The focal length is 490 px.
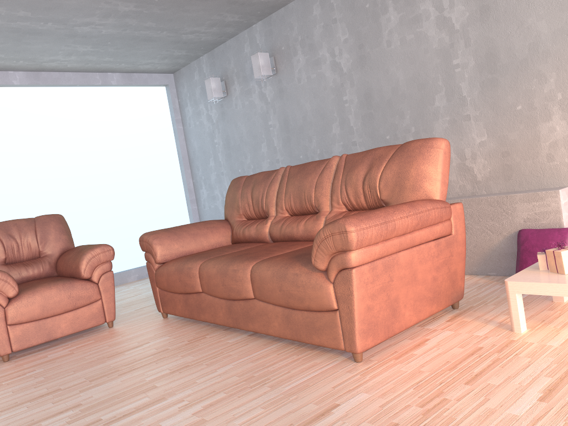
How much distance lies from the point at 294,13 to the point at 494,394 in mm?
3790

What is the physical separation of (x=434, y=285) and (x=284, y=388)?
3.14 feet

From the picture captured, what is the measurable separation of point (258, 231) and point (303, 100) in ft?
5.37

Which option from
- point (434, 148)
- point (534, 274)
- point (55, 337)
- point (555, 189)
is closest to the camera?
point (534, 274)

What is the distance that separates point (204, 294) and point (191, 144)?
11.6 feet

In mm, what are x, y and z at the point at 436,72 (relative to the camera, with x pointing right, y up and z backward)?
(1098, 1010, -3547)

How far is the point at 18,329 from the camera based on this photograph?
3.24 metres

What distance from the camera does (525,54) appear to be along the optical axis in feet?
10.1

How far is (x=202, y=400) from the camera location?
6.79 feet

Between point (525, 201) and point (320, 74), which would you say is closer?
point (525, 201)

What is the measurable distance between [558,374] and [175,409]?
4.85 ft

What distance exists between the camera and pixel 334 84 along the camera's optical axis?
169 inches

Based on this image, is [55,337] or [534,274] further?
[55,337]

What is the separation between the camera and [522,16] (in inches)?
120

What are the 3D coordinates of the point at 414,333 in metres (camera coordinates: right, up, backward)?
(0.65, -0.60, -2.45)

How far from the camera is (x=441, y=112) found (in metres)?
3.56

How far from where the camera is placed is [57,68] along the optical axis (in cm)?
530

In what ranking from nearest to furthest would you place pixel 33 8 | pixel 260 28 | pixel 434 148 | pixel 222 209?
1. pixel 434 148
2. pixel 33 8
3. pixel 260 28
4. pixel 222 209

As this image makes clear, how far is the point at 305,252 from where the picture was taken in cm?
266

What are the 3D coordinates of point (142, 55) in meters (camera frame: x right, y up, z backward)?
(-1.53, 1.71, -5.34)

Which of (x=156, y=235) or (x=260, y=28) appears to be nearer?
(x=156, y=235)

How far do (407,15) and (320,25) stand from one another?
0.91 meters

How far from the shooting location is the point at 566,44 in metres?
2.89
